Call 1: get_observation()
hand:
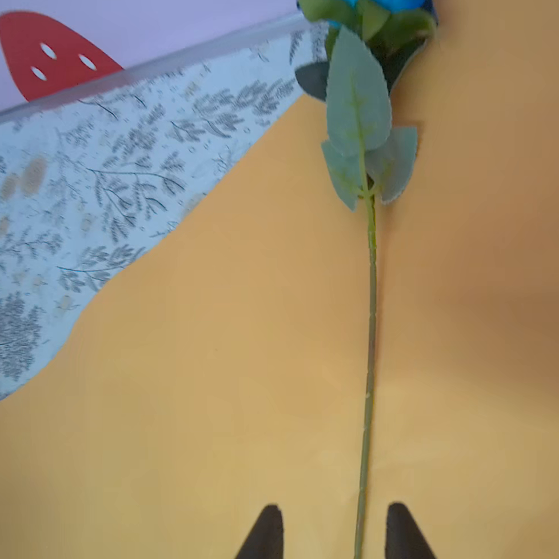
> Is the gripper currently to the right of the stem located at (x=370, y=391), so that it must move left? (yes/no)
no
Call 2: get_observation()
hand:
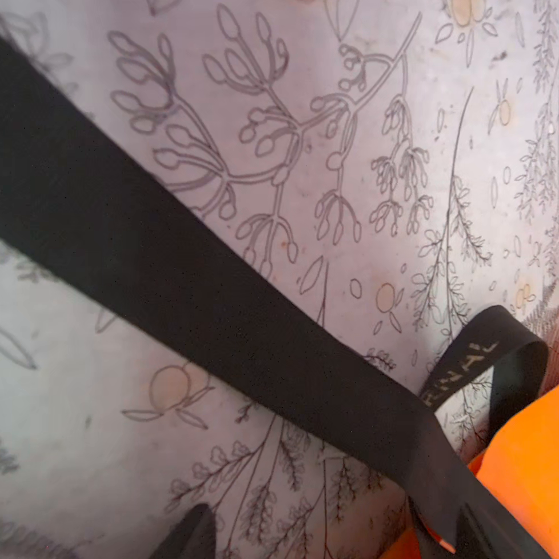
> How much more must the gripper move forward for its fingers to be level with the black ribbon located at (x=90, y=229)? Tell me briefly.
1.0 cm in the pointing direction.
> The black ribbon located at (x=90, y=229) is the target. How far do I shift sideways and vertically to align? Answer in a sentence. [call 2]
Move 4.5 cm to the left and 6.7 cm up to align with the black ribbon located at (x=90, y=229).
